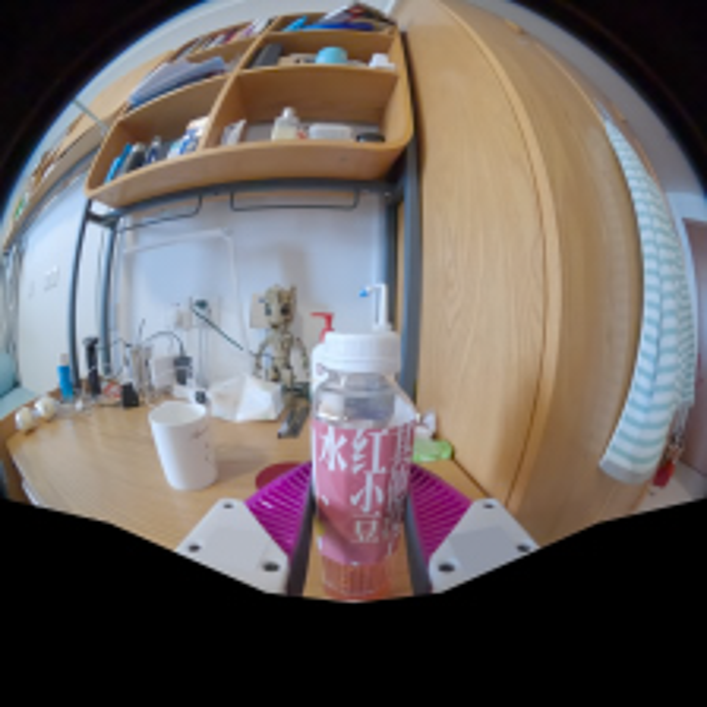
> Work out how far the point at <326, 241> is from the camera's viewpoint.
Close to 66.6 centimetres.
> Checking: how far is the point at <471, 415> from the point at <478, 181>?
Around 31.0 centimetres, point to point.
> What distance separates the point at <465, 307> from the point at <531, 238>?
About 15.2 centimetres, straight-line.
